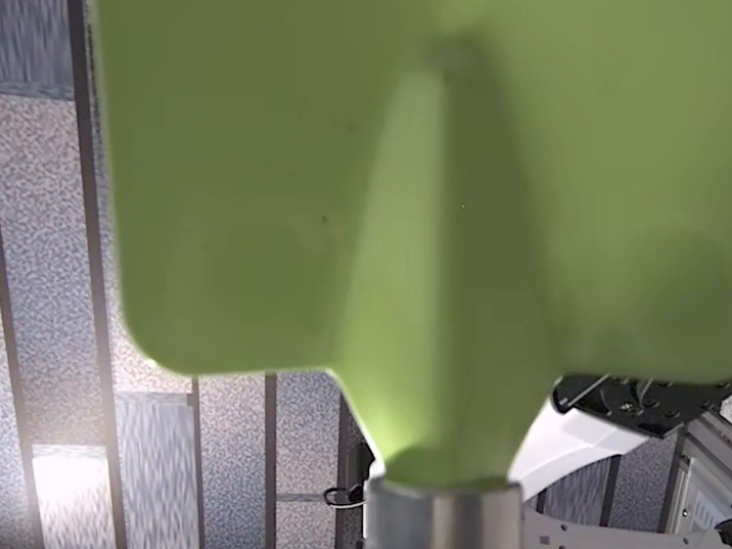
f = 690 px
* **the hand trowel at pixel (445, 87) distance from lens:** 7cm.
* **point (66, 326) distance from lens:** 75cm.
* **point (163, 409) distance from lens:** 78cm.
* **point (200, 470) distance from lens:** 80cm.
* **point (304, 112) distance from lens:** 7cm.
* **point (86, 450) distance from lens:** 78cm.
